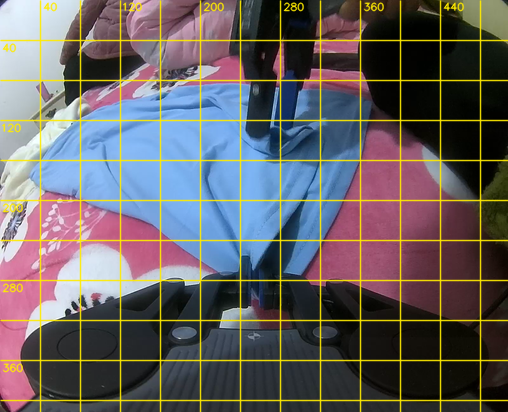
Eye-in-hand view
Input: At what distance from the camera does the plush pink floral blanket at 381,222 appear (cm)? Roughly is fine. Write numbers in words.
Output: Fourteen centimetres
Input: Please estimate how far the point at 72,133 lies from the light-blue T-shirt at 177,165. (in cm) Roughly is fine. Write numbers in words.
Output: Thirty-five centimetres
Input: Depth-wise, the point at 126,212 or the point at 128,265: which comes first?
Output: The point at 128,265
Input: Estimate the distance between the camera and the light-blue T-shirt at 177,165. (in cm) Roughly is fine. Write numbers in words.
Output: Twenty-one centimetres
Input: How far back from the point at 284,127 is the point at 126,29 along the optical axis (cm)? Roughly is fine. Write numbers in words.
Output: Thirty-eight centimetres
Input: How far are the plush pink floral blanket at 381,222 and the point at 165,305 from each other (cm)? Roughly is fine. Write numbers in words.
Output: Fourteen centimetres
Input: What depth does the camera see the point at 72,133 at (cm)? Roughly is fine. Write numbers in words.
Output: Thirty-five centimetres
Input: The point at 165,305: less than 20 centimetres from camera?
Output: Yes
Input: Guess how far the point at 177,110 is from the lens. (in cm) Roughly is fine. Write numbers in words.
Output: Twenty-nine centimetres
